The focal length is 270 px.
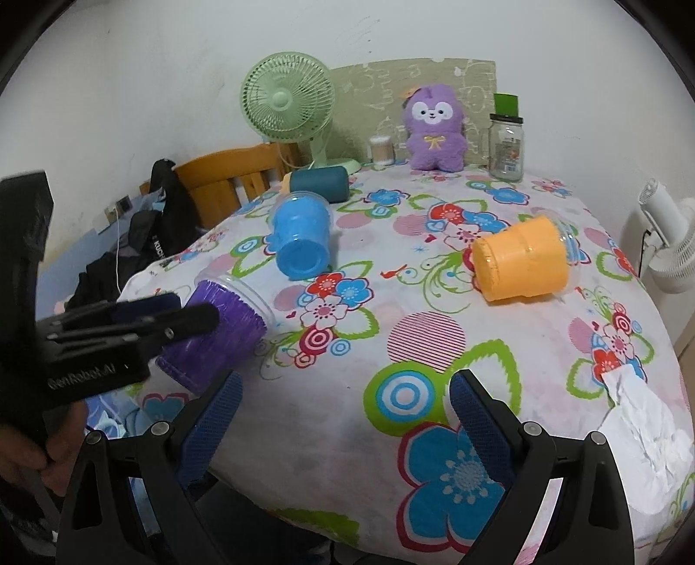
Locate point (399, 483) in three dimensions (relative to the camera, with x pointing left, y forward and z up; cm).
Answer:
(-2.9, 11.7, -10.0)

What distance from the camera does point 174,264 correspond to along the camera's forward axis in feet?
1.263

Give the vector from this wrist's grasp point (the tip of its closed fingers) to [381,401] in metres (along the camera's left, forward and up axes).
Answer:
(-0.022, 0.030, -0.029)

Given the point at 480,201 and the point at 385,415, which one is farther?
the point at 480,201

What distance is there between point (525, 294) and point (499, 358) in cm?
6.2

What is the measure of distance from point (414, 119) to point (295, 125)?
26.0cm

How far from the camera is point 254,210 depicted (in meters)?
0.498

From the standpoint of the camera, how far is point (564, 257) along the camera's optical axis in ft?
0.495

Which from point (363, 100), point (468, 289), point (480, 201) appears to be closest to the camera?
point (468, 289)

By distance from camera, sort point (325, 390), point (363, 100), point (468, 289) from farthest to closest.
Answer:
point (363, 100), point (468, 289), point (325, 390)

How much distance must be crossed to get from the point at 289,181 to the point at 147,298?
13.09 inches

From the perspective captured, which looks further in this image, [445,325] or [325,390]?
[445,325]

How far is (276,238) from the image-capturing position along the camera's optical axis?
0.265 m

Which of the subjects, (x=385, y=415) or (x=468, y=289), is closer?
(x=385, y=415)

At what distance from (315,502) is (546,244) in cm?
23.1

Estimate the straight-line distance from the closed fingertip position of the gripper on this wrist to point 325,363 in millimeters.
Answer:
64

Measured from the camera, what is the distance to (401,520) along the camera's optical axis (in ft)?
0.328

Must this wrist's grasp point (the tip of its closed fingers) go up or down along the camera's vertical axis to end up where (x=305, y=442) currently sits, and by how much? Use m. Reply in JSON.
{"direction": "down", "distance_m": 0.052}

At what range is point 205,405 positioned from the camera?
0.265 feet

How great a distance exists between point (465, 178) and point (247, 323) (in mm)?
492

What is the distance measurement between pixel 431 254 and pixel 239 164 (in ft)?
2.505

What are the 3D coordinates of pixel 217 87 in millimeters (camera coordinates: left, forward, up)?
(424, 606, 699)

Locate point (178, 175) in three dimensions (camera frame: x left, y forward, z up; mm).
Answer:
(690, 863, 506)

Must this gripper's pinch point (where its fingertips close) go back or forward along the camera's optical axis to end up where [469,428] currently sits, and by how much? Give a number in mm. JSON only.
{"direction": "back", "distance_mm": 42}

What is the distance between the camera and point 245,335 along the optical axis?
17.1cm

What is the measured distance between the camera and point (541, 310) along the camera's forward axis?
18.5cm

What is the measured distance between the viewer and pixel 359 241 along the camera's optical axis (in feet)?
1.048
